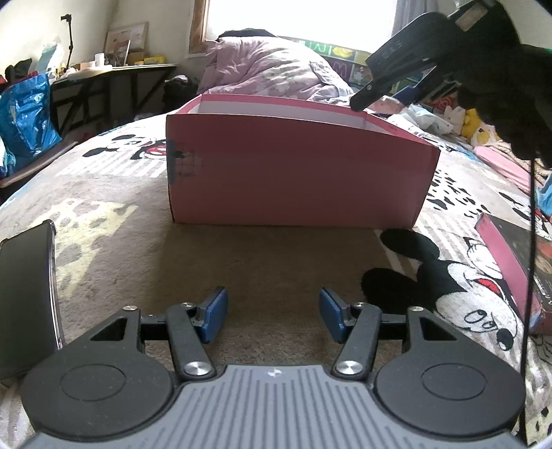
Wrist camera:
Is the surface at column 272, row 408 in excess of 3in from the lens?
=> no
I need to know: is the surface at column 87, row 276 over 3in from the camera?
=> yes
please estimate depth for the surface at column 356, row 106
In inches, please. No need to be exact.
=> about 8in
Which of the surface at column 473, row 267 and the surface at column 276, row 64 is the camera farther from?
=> the surface at column 276, row 64
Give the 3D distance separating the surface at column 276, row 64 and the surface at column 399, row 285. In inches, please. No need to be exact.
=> about 47in
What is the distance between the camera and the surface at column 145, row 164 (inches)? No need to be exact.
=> about 14in
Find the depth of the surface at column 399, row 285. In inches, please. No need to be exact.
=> about 8in
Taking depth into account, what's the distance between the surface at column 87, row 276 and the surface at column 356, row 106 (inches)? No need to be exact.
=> about 11in
